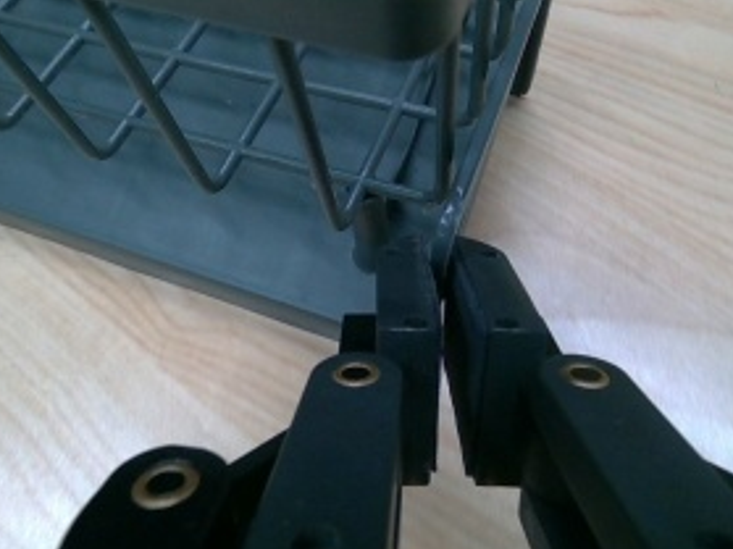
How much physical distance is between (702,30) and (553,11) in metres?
0.05

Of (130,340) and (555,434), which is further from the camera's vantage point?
(130,340)

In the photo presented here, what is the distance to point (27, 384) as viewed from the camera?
0.15 metres

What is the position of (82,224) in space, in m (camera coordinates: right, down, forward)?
(-0.077, -0.014, 0.158)

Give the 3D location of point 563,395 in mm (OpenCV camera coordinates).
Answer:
(23, 14, 66)

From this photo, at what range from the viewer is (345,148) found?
0.507ft

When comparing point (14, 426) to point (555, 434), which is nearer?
point (555, 434)

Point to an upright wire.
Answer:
[442,174]

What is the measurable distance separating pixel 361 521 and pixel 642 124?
0.512 feet

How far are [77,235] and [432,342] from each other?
0.12 m

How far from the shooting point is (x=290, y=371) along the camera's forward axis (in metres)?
0.14

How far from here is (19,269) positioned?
16.4 cm

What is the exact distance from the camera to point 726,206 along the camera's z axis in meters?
0.15

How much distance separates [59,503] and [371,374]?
0.10 meters

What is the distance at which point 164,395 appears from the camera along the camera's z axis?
0.14m

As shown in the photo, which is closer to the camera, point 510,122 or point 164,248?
point 164,248

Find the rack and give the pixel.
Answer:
(158,109)

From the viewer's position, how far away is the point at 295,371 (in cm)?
14.1

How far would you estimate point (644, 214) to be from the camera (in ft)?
0.50
